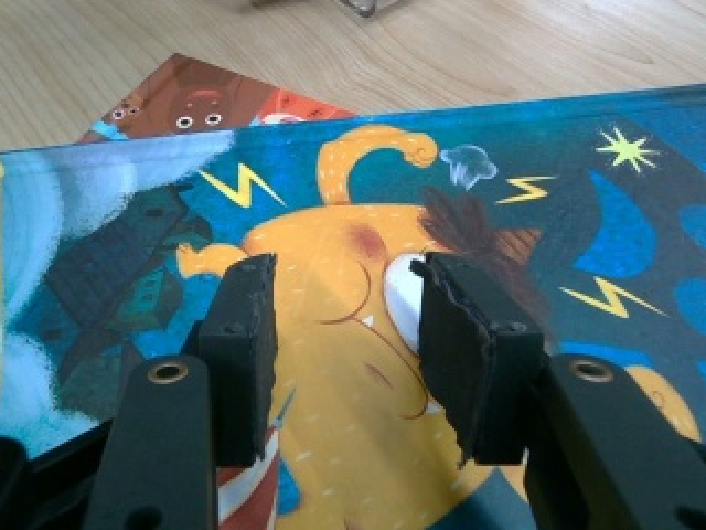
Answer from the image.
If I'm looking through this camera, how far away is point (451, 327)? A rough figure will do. 80 millimeters
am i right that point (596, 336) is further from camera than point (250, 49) no
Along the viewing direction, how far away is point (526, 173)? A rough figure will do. 141 millimeters
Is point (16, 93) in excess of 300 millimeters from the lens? no
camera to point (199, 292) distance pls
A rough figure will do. 116 millimeters
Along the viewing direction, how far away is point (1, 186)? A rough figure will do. 131 millimeters
